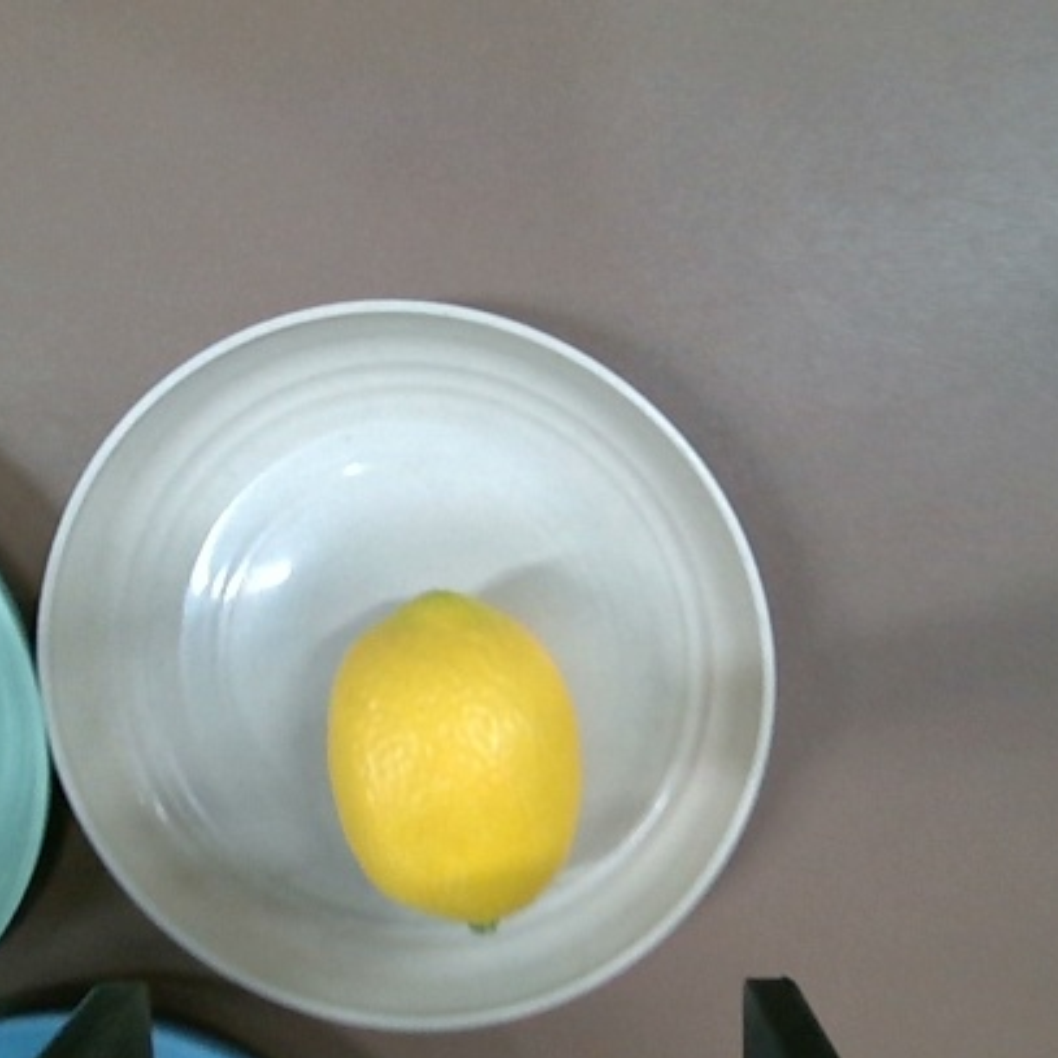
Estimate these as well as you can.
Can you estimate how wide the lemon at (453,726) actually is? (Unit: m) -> Approx. 0.061 m.
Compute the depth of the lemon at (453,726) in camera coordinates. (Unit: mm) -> Approx. 229 mm.
